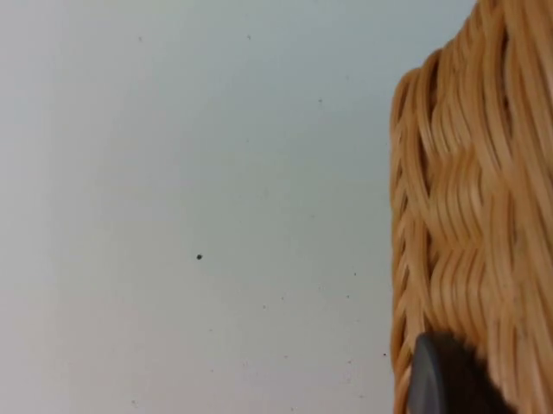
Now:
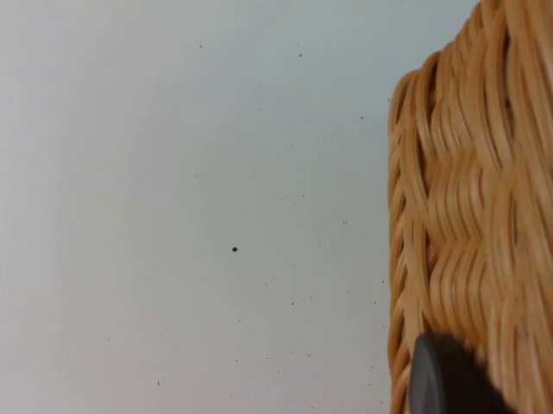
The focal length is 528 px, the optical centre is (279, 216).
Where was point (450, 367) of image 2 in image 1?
on the gripper
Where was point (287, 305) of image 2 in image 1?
[266, 303]
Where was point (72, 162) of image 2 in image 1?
[26, 173]
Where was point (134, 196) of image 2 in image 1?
[96, 203]
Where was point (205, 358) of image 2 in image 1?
[185, 366]
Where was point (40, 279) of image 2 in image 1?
[4, 301]
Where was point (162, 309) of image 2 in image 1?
[136, 320]
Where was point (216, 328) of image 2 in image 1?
[194, 334]
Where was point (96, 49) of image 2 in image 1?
[40, 46]
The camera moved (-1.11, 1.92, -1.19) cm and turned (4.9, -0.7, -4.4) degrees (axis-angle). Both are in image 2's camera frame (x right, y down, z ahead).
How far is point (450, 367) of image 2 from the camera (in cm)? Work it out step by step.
Same point in image 1: it moves with the camera, so can't triangulate
Estimated depth ≈ 9.8 cm
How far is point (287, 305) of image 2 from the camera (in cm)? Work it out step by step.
Same point in image 1: (266, 303)
Lens distortion: small
Without the rotation = (266, 303) rotated by (-4.9, 0.7, 4.4) degrees = (264, 349)
Parallax in y = 349 − 305 = 44 px
Pixels from centre = 349 − 216 = 133 px
Depth = (focal length × move down − pixels from centre × move ahead) / parallax = (528 × 1.92 − 133 × (-1.19)) / 44 = (1013.76 − (-158.27)) / 44 = 1172.03 / 44 = 26.6 cm
